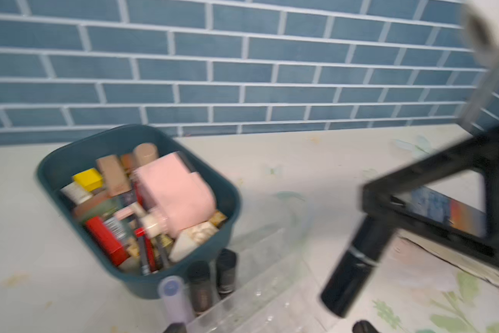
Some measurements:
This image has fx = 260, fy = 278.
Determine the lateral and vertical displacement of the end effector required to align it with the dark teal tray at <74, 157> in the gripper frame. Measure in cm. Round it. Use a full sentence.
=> To line the gripper up with the dark teal tray at <74, 157> in its own frame, it should move 27 centimeters left and 5 centimeters down.
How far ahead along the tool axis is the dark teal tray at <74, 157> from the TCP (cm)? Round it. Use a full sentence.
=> The approach-axis offset between the TCP and the dark teal tray at <74, 157> is 28 centimeters.
